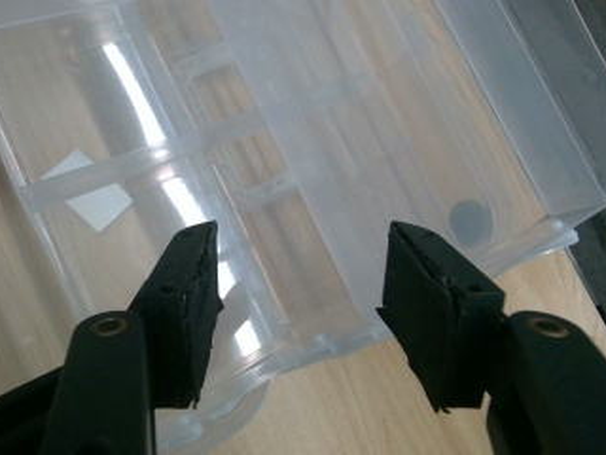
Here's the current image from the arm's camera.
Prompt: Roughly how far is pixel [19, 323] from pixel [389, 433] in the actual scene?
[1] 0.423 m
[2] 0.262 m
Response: 2

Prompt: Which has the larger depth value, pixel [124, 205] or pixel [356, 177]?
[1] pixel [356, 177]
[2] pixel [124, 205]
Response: 1

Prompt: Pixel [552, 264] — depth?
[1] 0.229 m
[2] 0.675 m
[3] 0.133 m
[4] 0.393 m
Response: 4

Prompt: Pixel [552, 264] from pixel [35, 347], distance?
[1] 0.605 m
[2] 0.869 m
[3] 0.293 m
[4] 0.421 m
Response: 4

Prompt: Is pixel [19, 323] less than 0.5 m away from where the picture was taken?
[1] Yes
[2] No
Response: 1

